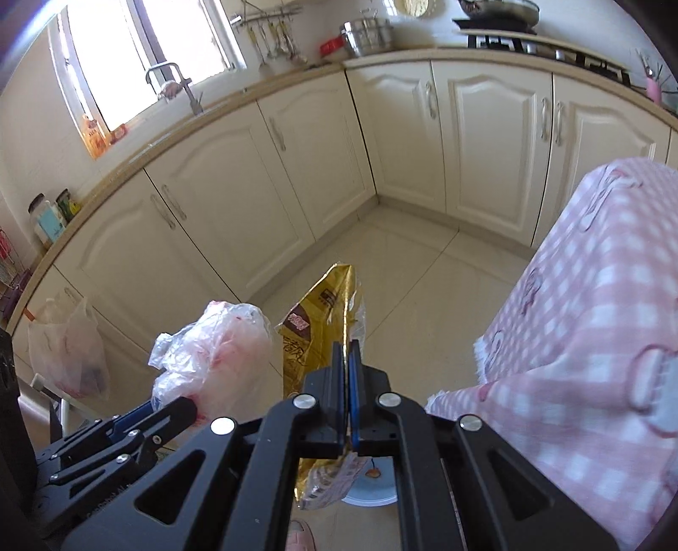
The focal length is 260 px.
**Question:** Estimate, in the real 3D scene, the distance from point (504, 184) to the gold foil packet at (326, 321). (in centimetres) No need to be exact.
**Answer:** 91cm.

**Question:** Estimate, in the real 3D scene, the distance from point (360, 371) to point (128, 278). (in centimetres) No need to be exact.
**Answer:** 88cm.

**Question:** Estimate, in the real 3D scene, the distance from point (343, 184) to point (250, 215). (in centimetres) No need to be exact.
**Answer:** 46cm.

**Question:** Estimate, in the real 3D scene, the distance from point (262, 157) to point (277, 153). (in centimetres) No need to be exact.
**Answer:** 6cm.

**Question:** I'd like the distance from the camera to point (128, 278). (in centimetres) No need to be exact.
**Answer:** 63cm.

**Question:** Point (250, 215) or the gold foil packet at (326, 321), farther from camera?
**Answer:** Point (250, 215).

